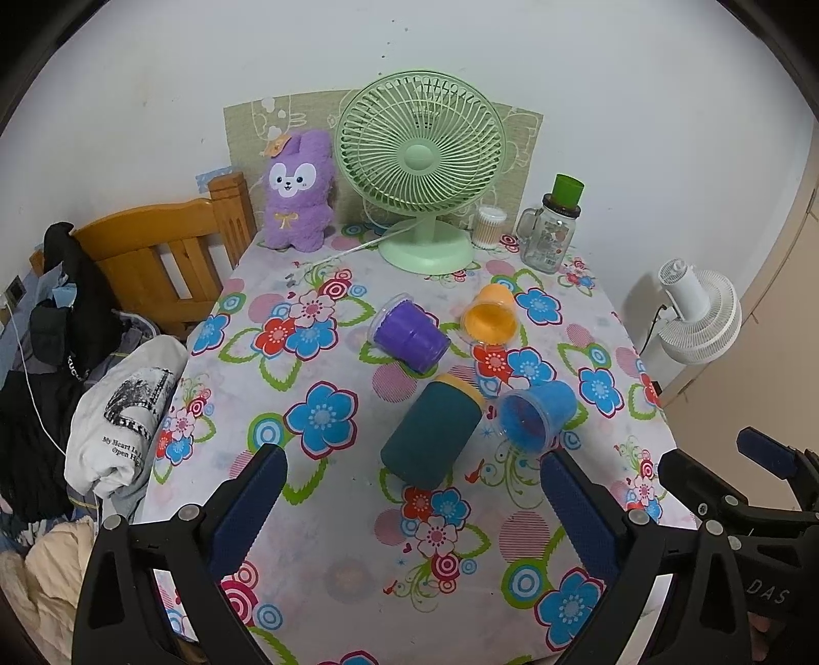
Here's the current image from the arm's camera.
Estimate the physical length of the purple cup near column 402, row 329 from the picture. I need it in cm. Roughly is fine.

9 cm

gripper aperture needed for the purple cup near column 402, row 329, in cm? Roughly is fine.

6 cm

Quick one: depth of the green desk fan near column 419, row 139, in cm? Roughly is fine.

30 cm

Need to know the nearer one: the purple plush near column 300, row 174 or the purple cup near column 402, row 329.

the purple cup

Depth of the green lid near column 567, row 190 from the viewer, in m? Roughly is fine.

0.43 m

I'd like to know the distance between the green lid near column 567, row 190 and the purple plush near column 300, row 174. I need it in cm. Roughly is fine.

45 cm

